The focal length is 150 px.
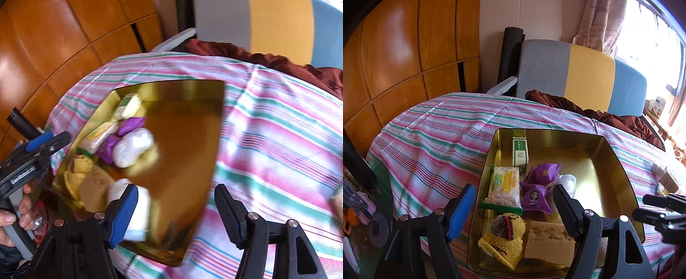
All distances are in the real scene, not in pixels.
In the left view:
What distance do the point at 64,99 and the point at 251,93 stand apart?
2.672ft

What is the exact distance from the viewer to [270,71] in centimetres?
28.4

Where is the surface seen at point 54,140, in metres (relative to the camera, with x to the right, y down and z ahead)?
(-0.153, -0.001, 0.150)

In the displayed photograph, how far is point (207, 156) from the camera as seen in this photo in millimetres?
206

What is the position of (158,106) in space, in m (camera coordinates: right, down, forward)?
(-0.028, -0.069, 0.305)

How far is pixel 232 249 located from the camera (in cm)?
12.1

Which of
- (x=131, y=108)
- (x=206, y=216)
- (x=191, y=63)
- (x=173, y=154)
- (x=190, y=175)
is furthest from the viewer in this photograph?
(x=191, y=63)

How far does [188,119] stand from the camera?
258mm

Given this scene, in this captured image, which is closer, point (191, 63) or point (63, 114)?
point (191, 63)

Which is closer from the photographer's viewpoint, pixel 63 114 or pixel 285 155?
pixel 285 155

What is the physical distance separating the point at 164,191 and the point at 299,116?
273mm

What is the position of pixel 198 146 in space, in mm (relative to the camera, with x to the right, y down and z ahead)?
(40, 10, 220)

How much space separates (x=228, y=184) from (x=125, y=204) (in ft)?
0.435

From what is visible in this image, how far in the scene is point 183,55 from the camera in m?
0.441

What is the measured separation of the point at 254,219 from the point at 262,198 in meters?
0.109

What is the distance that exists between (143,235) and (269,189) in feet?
0.548

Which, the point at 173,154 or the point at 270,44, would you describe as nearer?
the point at 173,154

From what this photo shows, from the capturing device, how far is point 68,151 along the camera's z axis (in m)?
0.251

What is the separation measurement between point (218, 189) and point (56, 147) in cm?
19.4

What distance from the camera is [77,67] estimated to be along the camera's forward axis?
72.8 cm

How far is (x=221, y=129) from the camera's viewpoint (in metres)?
0.221

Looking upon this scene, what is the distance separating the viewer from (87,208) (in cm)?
16.4

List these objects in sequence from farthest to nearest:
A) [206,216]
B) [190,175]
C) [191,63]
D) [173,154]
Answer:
[191,63] → [173,154] → [190,175] → [206,216]
